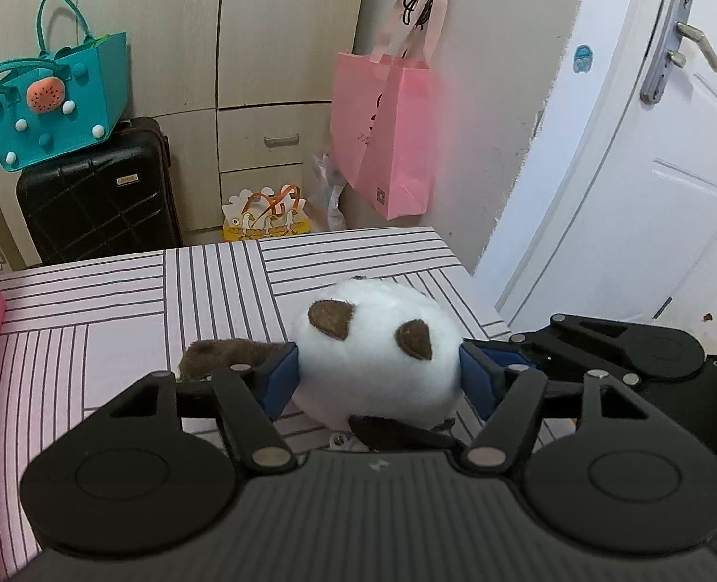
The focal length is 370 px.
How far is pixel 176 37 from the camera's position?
597 millimetres

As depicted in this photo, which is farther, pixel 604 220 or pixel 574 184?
pixel 604 220

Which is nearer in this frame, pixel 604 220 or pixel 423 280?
pixel 423 280

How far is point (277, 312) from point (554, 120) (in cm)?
37.7

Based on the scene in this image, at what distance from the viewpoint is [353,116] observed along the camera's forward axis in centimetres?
67.0

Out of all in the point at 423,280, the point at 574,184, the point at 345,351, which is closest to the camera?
the point at 345,351

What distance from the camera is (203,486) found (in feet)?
0.167

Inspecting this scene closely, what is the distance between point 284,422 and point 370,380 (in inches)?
2.58

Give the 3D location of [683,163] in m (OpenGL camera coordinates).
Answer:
(0.606, 0.228, -0.449)

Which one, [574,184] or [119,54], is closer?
[574,184]

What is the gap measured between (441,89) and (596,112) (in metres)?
0.258

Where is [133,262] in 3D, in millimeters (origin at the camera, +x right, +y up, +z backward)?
(-160, 18, -225)

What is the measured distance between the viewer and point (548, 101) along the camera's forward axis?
337mm

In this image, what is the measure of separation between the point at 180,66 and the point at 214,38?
0.338ft

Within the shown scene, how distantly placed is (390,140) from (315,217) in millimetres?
507

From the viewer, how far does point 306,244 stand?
269mm

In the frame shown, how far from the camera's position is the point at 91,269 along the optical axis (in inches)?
8.35

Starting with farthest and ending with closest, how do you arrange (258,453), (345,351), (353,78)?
(353,78) > (345,351) > (258,453)

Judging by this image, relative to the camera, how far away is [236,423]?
0.074 m

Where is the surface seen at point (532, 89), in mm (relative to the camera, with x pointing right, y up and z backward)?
(205, 237, -352)

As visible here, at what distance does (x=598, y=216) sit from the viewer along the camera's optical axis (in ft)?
1.627

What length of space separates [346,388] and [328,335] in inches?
0.85

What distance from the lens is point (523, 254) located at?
20.56 inches
